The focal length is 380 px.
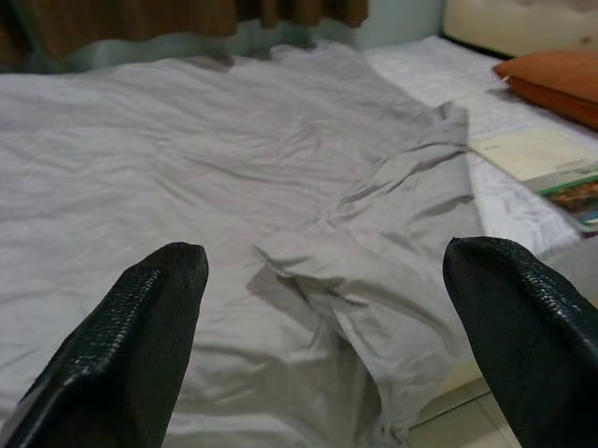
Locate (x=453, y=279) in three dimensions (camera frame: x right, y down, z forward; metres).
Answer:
(0.040, 0.015, 0.099)

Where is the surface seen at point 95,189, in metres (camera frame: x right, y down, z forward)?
(-0.341, -0.058, 0.620)

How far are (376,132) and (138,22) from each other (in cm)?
70.0

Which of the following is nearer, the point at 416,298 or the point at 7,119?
the point at 416,298

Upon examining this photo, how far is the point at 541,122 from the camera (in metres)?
0.850

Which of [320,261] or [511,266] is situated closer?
[511,266]

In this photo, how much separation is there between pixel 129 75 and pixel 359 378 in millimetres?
952

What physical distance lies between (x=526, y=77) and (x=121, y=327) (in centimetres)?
105.3

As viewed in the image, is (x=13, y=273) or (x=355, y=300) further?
(x=13, y=273)

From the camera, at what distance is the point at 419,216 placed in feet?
1.632

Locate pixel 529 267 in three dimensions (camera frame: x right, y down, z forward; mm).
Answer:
(45, 9, 74)

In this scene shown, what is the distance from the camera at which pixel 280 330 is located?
0.426 metres

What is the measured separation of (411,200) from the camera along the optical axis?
1.710 ft

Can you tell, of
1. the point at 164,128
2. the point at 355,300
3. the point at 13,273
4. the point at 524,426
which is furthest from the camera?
the point at 164,128

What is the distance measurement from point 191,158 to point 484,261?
68.7 cm

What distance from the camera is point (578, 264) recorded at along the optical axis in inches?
24.20

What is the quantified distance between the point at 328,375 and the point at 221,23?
2.958ft

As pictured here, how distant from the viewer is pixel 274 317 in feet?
1.417

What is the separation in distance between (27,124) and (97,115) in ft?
0.454

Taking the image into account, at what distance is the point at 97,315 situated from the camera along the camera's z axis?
0.211 ft

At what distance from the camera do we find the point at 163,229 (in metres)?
0.547

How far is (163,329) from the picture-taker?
71 millimetres

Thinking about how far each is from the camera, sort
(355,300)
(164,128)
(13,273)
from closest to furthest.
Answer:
(355,300) → (13,273) → (164,128)
